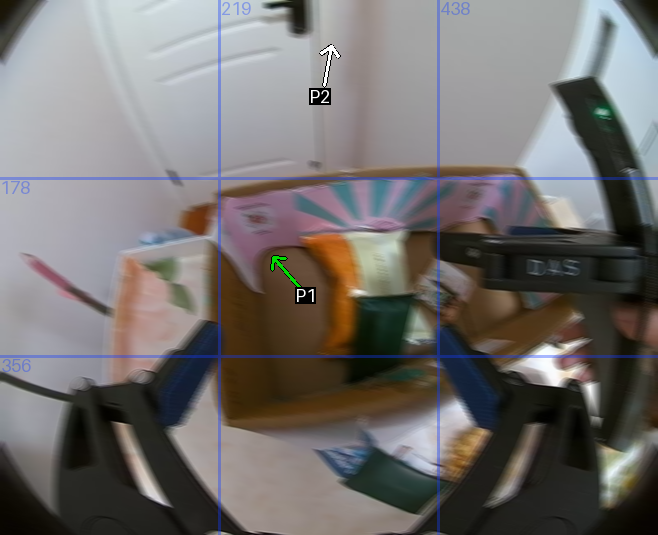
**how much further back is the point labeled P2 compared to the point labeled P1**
by 17.3 inches

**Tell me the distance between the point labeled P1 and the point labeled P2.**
The distance is about 34.3 inches.

